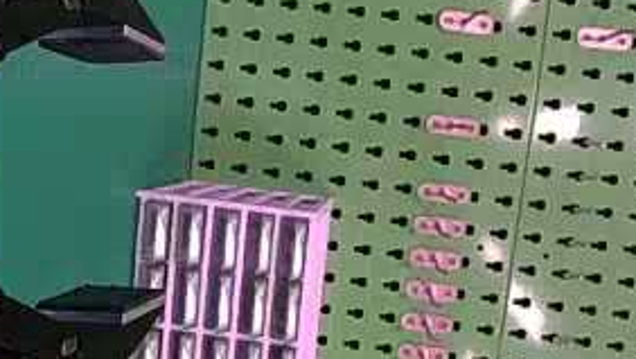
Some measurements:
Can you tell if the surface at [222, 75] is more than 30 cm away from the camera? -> Yes.
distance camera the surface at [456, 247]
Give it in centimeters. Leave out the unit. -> 71
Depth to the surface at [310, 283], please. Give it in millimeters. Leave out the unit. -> 624
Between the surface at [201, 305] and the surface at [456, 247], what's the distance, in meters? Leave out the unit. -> 0.37
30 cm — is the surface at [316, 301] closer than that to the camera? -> No.
